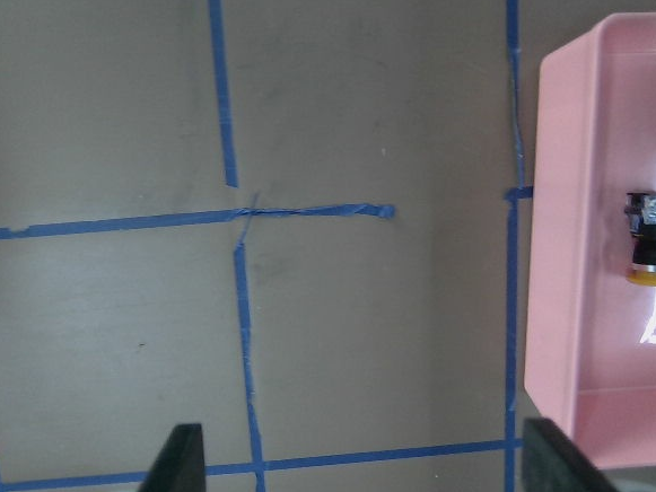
### How far away does the surface at (641, 141) sit from the point where this was shot? Roughly is fine.
0.44 meters from the camera.

### How far away does the surface at (539, 345) sit from the point where this was shot? Roughly is fine.
0.44 meters from the camera.

### How far away does the surface at (551, 348) sit from the point where this was shot? Roughly is fine.
0.42 meters from the camera.

### How far away does the surface at (160, 212) sit from the point where this was shot? Roughly is fine.
0.44 meters from the camera.

### How far away does the surface at (583, 261) sit from the point where this was shot? Roughly is fine.
0.36 meters from the camera.

### How far away does the surface at (534, 213) sit from the point where this was shot? Roughly is fine.
0.44 meters from the camera.

### Is the surface at (341, 425) less than 1.1 meters away from where the picture was taken?
yes

